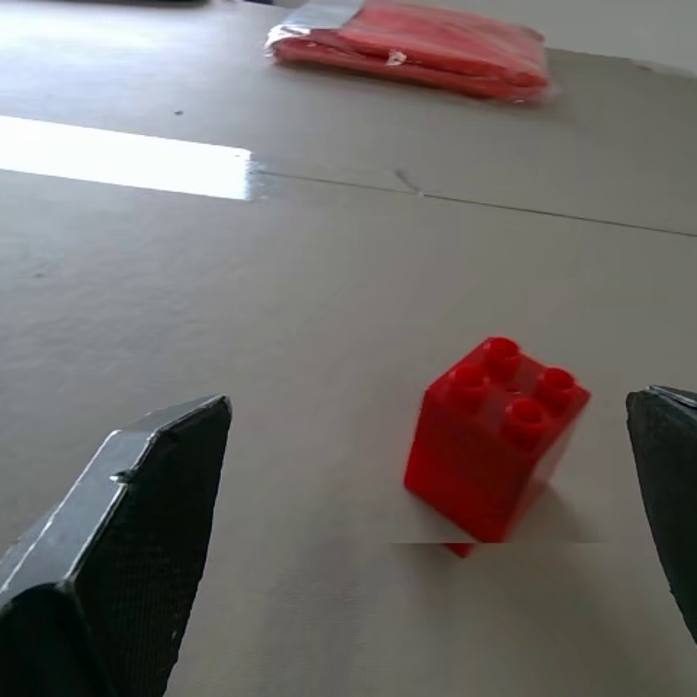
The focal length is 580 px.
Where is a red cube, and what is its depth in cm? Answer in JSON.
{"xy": [497, 417], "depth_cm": 13.0}
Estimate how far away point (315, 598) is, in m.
0.13
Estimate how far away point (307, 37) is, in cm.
41.2
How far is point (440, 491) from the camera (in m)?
0.14
